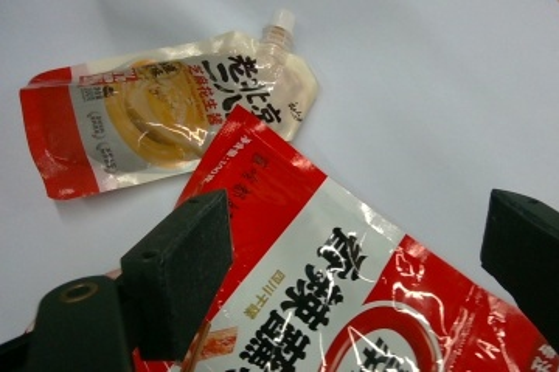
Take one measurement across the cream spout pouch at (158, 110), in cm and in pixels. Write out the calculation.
Physical size ≈ 16.2 cm
Edge pixels: (30, 144), (311, 71)
Size in pixels = √((311 − 30)² + (144 − 71)²) = 290 px
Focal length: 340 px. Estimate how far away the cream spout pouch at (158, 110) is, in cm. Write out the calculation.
Depth = focal length × physical size / size in pixels = 340 × 16.2 / 290 = 19.0 cm
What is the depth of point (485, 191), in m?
0.227
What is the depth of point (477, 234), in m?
0.212
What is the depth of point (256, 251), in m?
0.166
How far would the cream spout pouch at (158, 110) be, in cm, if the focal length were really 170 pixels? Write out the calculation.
Depth = focal length × physical size / size in pixels = 170 × 16.2 / 290 = 9.5 cm
